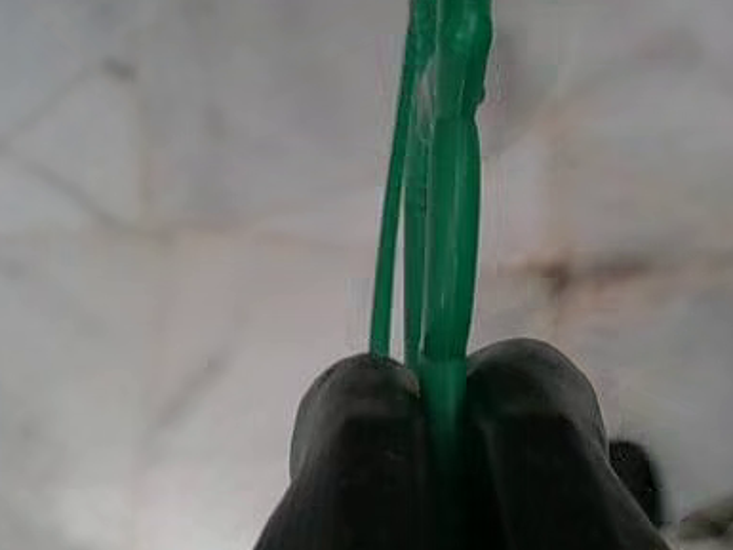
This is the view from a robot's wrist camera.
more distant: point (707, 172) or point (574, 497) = point (707, 172)
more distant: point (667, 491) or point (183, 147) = point (183, 147)
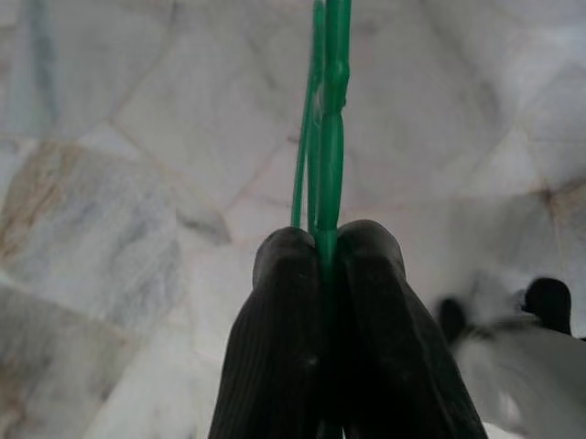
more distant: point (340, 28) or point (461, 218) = point (461, 218)
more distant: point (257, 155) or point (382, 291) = point (257, 155)
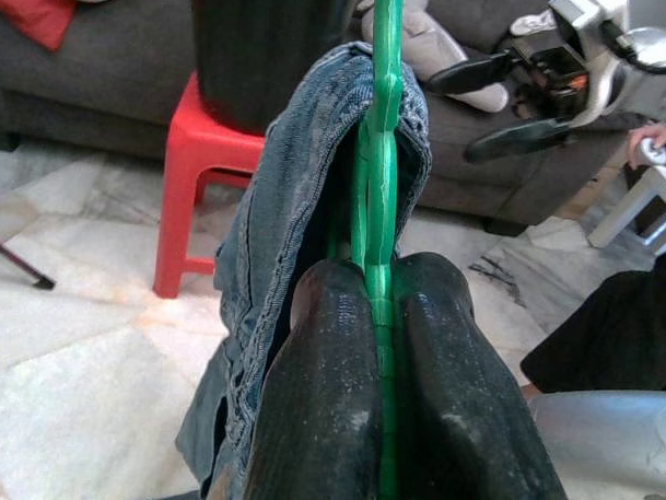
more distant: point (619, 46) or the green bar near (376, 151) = point (619, 46)
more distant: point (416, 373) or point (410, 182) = point (410, 182)
